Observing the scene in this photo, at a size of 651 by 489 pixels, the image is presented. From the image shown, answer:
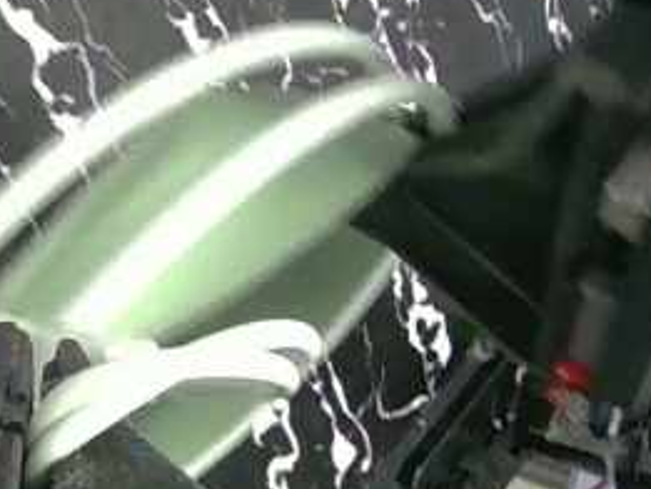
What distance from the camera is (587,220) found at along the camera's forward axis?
235 millimetres

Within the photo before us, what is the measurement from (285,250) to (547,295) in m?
0.06

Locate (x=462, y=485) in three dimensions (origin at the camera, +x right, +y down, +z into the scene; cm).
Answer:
(6.6, 12.2, 58.6)

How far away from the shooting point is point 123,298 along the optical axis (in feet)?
0.64

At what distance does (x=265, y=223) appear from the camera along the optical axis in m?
0.24

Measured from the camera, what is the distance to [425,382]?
0.56 meters

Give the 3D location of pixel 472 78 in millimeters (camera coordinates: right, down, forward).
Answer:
(67, -79, 545)

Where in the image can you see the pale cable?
(173, 360)

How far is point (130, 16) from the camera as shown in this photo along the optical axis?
14.80 inches

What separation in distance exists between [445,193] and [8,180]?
0.493 ft

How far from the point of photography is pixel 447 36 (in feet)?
1.72

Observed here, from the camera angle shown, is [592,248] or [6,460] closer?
[6,460]

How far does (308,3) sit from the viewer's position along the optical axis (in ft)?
1.47

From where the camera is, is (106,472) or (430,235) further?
(430,235)

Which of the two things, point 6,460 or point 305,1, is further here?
point 305,1

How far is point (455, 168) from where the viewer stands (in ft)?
0.86

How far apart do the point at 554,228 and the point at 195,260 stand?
3.26 inches
